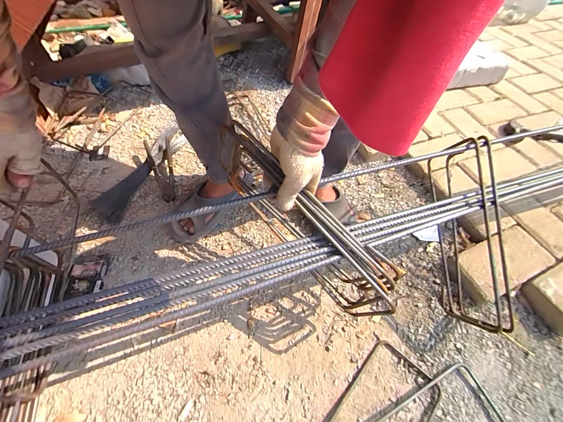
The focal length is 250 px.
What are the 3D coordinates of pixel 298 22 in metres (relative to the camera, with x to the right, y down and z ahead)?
(0.056, -0.600, 0.791)

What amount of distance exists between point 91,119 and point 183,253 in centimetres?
59.6

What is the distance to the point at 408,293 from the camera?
52.0cm

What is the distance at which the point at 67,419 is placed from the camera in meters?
0.397

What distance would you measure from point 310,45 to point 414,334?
1.696 feet

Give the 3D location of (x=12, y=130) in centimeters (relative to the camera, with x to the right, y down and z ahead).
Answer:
(-33.6, -10.1, 31.1)

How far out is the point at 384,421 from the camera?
40.2 cm

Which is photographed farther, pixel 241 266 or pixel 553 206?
pixel 553 206

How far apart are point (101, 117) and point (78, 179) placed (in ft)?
0.798

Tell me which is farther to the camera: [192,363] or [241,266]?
[192,363]

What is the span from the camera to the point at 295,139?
0.304 metres

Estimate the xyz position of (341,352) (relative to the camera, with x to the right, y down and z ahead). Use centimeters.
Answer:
(11.1, 26.1, 45.8)

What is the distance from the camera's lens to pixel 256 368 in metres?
0.445

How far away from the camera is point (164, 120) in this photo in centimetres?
83.4

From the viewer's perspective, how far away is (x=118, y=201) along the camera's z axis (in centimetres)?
64.2

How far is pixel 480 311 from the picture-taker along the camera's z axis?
50.1 centimetres

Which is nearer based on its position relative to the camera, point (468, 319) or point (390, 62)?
point (390, 62)

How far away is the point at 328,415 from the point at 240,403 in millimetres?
146

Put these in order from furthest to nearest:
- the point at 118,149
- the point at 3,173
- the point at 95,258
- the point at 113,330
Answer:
1. the point at 118,149
2. the point at 95,258
3. the point at 3,173
4. the point at 113,330

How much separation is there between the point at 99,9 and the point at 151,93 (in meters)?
1.036

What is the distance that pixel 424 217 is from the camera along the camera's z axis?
41.4cm

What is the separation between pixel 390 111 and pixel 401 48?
30 millimetres

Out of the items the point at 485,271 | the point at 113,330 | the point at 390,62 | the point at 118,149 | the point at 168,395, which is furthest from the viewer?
the point at 118,149
